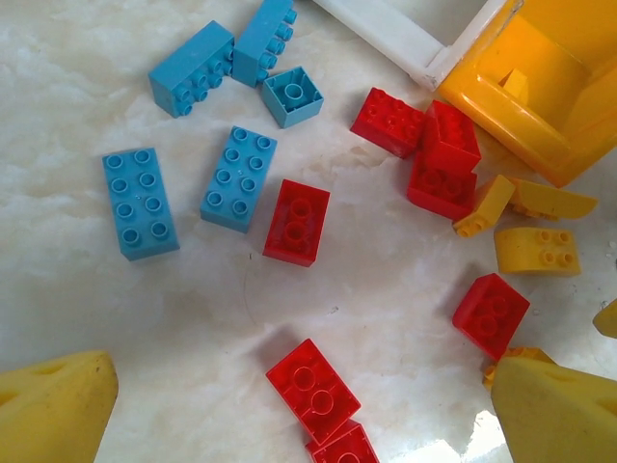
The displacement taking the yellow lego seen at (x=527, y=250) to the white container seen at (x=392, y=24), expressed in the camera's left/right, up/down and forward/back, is 93mm left, 168mm up and 12mm forward.
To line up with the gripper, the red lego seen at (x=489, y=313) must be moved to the left in this image.
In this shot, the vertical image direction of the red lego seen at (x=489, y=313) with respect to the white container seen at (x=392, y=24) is down.
